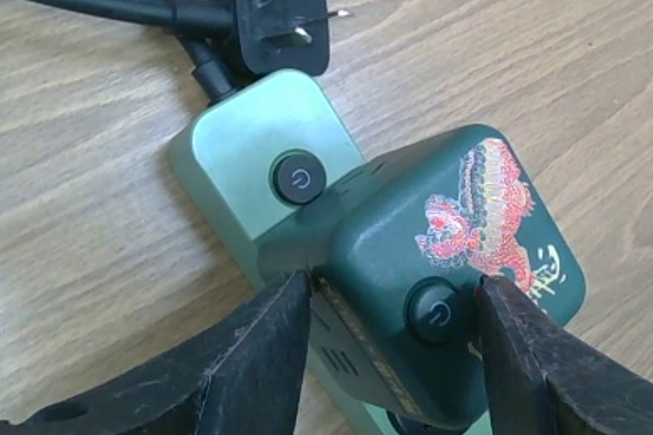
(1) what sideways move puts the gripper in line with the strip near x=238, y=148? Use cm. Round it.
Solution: 5 centimeters to the left
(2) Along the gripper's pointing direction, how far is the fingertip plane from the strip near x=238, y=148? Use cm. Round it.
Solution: 5 centimeters
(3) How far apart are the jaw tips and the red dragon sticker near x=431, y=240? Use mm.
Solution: 15 millimeters
